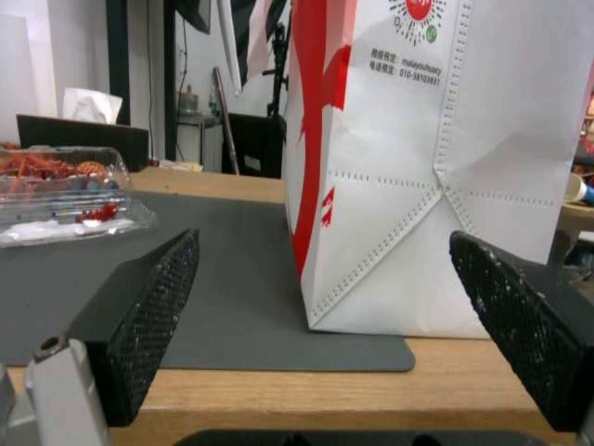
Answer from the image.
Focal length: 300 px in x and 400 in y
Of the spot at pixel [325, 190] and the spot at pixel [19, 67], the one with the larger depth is the spot at pixel [19, 67].
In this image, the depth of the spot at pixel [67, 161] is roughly 19 inches.
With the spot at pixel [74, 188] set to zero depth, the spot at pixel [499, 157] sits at -8 inches.
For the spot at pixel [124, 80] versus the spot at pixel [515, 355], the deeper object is the spot at pixel [124, 80].
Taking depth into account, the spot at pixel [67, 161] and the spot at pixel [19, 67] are 14 inches apart.
